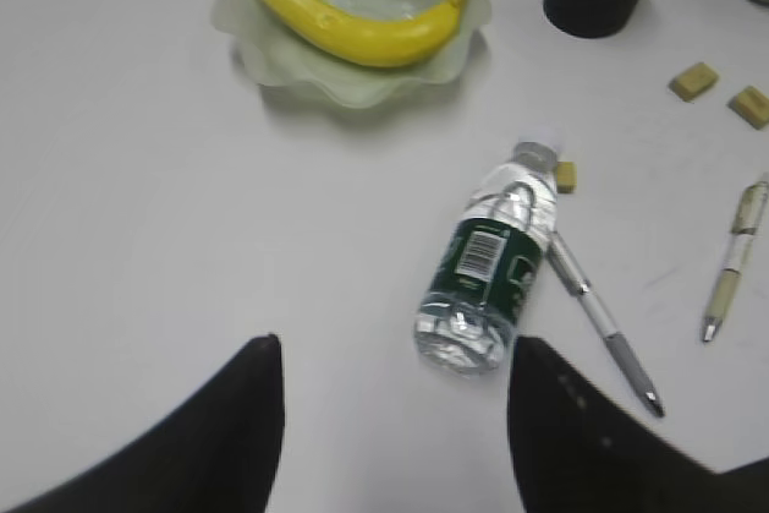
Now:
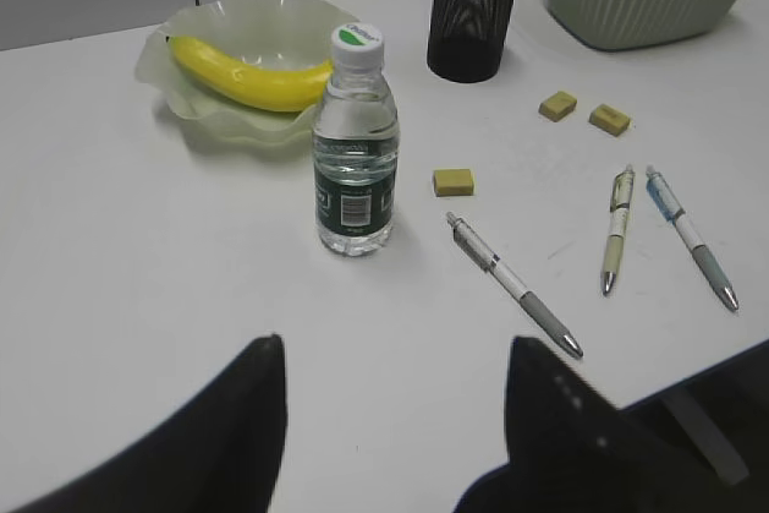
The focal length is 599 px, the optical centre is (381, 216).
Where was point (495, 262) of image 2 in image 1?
[585, 290]
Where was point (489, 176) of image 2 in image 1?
[596, 169]
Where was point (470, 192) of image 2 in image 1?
[569, 191]
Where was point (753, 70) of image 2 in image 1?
out of view
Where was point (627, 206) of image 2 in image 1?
[753, 231]
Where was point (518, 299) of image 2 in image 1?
[605, 338]
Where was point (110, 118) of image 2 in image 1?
[187, 56]
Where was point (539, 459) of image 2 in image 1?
on the gripper
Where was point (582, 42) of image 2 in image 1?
out of view
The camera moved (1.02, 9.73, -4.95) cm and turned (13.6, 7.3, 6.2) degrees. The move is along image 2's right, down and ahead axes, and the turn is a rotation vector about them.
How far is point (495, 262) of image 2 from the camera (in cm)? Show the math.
In image 1: (585, 290)
Lens distortion: small
Corrected for the turn = (585, 290) rotated by (-13.6, -7.3, -6.2) degrees = (526, 416)
Parallax in y = 416 - 262 = 154 px
Pixels from centre = 416 - 216 = 200 px
Depth = (focal length × move down - pixels from centre × move ahead) / parallax = (599 × 9.73 - 200 × (-4.95)) / 154 = (5828.27 - (-990)) / 154 = 6818.27 / 154 = 44.3 cm
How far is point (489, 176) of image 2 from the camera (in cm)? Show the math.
In image 1: (596, 169)
Lens distortion: small
Corrected for the turn = (596, 169) rotated by (-13.6, -7.3, -6.2) degrees = (515, 293)
Parallax in y = 293 - 176 = 117 px
Pixels from centre = 293 - 216 = 77 px
Depth = (focal length × move down - pixels from centre × move ahead) / parallax = (599 × 9.73 - 77 × (-4.95)) / 117 = (5828.27 - (-381.15)) / 117 = 6209.42 / 117 = 53.1 cm
